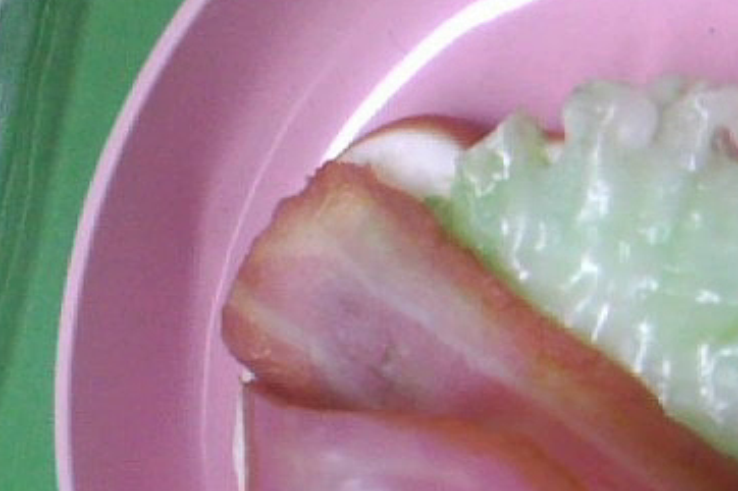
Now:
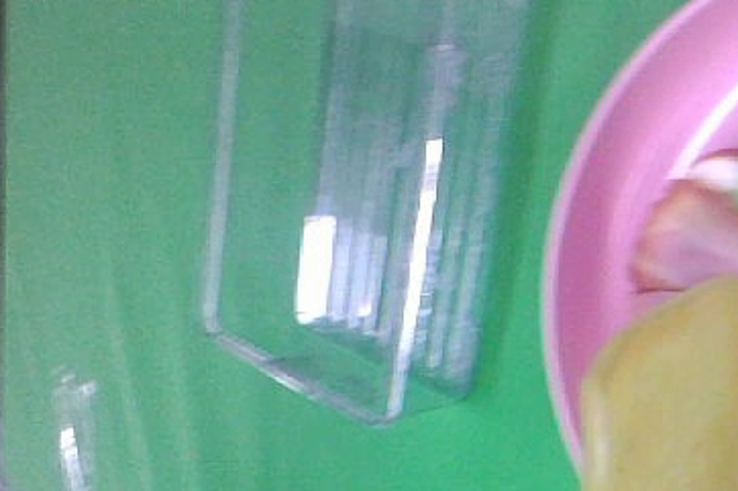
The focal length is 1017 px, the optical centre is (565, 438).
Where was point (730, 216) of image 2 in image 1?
[430, 248]
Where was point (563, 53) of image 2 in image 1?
out of view
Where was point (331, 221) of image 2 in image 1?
out of view
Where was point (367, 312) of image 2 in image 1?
out of view
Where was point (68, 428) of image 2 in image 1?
out of view
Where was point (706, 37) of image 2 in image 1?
out of view
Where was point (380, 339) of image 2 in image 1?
out of view
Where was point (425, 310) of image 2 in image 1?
out of view
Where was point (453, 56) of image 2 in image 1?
out of view
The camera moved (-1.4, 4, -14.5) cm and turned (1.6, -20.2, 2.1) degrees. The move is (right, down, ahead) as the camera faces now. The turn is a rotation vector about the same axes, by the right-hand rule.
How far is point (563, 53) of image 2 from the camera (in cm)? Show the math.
In image 1: out of view, so can't triangulate
Estimated depth: about 37.2 cm
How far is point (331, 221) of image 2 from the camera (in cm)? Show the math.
In image 1: out of view, so can't triangulate
Estimated depth: about 46.2 cm
